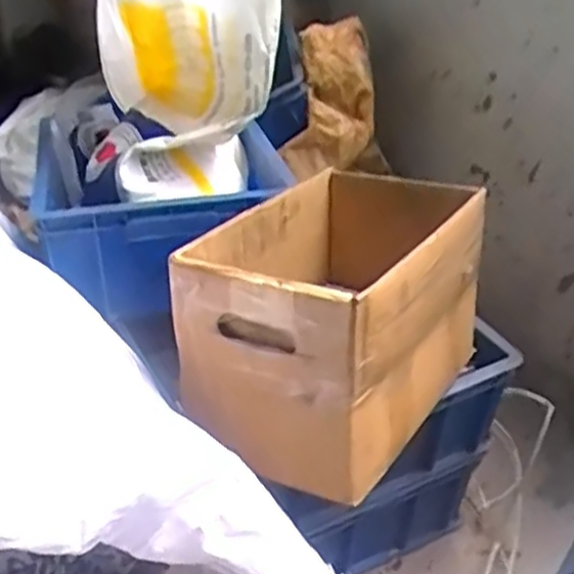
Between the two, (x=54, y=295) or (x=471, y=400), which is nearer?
(x=54, y=295)

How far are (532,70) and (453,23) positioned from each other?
0.17 m

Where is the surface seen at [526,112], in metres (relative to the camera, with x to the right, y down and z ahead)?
(0.364, -0.266, 1.210)

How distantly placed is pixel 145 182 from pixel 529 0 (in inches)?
24.66

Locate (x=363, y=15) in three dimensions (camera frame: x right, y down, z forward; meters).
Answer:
(0.133, -0.472, 1.378)

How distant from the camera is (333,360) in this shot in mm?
618

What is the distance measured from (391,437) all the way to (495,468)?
1.598 ft

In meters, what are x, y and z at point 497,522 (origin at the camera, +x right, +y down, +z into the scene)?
(0.274, 0.306, 1.017)

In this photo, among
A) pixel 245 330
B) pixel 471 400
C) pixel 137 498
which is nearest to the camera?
pixel 137 498

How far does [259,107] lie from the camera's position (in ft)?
2.98

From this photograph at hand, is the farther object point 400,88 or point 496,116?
point 400,88

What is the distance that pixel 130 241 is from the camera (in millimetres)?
845

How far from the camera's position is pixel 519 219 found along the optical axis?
1.29m

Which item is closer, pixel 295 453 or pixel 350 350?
pixel 350 350

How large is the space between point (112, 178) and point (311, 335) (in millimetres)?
415

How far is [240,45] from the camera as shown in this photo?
87.0cm

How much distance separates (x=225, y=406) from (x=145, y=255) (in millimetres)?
210

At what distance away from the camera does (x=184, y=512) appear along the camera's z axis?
0.54 meters

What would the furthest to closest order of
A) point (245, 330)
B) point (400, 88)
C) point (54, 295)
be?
point (400, 88), point (54, 295), point (245, 330)

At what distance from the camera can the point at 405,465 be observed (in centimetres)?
88.4

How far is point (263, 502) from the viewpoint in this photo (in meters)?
0.58

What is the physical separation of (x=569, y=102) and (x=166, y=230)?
640mm

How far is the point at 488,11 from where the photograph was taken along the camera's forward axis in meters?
1.21
